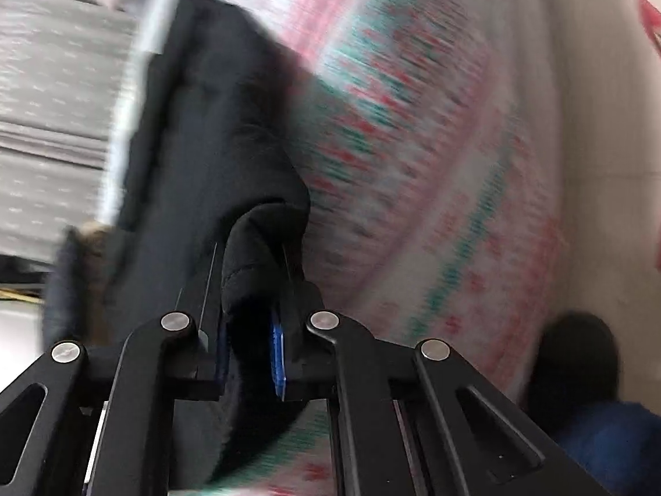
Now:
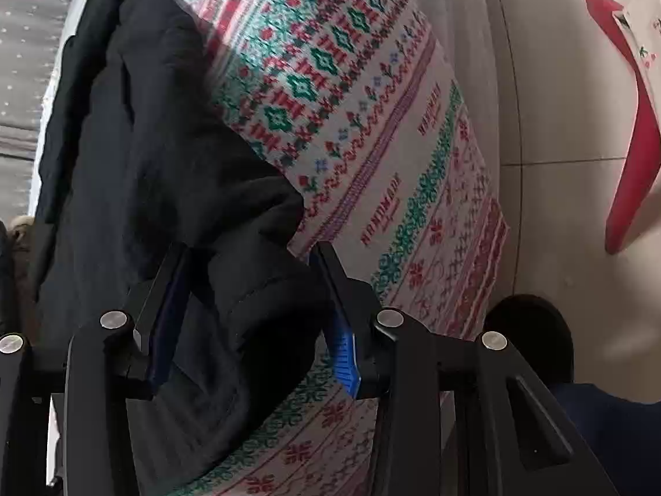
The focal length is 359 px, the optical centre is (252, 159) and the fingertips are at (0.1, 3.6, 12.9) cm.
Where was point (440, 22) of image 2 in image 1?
[500, 45]
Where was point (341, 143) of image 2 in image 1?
[414, 163]
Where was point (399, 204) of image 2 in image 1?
[463, 218]
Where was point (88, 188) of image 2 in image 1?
[173, 199]
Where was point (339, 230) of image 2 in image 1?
[411, 242]
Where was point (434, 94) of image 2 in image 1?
[495, 115]
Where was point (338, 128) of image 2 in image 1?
[411, 150]
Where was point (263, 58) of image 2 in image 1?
[342, 86]
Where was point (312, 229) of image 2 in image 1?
[388, 242]
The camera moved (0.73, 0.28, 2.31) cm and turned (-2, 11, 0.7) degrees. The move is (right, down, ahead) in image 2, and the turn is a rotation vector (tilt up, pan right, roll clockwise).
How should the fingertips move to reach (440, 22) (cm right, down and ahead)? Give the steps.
Same point in image 1: (500, 45)
Lens distortion: too large to triangulate
Estimated depth ≈ 23.6 cm
Right of the camera ≈ 14.6 cm
Down from the camera ≈ -10.7 cm
Offset = (right, down, depth) - fingertips = (14.6, -10.7, 23.6) - (0.1, 3.6, 12.9) = (14.5, -14.3, 10.7) cm
Is that point where the fingertips would close? no
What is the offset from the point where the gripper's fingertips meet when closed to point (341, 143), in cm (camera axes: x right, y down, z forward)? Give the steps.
Same point in image 1: (414, 163)
Lens distortion: small
Corrected for the turn = (414, 163) rotated by (2, -11, -0.7) degrees = (337, 149)
Disparity in y = 149 - 143 = 6 px, too small to triangulate
Estimated depth ≈ 16.3 cm
Right of the camera = (x - centre x) * depth / focal length = (341 - 252) * 16.3 / 359 = 4.0 cm
Down from the camera = (y - centre y) * depth / focal length = (143 - 159) * 16.3 / 359 = -0.7 cm
Offset = (right, down, depth) - fingertips = (4.0, -0.7, 16.3) - (0.1, 3.6, 12.9) = (3.9, -4.3, 3.4) cm
Is that point where the fingertips would close? no
